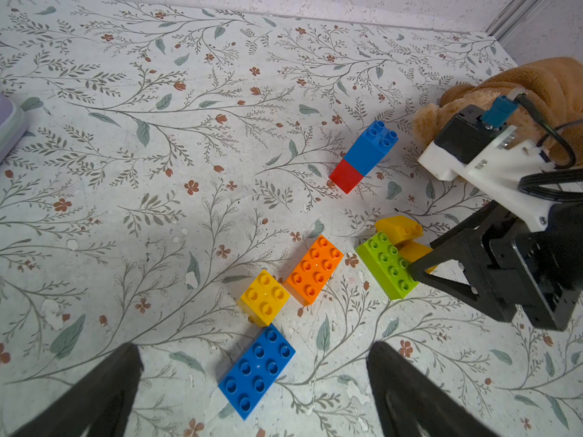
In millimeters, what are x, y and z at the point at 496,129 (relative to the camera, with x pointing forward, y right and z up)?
(205, 152, 63)

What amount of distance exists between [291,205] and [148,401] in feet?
0.709

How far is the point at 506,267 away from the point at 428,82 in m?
0.380

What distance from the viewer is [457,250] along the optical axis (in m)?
0.237

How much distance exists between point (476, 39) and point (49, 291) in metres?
0.837

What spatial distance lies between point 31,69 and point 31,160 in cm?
12.9

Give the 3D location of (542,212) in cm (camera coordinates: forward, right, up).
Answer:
(19.4, 17.1, 0.4)

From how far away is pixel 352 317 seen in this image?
0.260 meters

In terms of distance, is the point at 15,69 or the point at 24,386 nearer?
the point at 24,386

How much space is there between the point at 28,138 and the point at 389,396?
0.372 meters

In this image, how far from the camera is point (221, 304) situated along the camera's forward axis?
0.745 ft

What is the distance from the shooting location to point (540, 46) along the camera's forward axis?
0.615 m

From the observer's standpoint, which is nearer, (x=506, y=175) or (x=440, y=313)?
(x=506, y=175)

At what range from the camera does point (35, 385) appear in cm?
16.5

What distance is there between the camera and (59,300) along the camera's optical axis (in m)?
0.188

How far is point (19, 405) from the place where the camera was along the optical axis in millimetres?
158

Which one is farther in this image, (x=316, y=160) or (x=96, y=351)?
(x=316, y=160)

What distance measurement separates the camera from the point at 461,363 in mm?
275

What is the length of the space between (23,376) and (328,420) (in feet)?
0.813

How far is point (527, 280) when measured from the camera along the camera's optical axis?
19.0 cm

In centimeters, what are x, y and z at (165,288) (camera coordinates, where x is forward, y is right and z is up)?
(21.7, -11.9, -6.2)
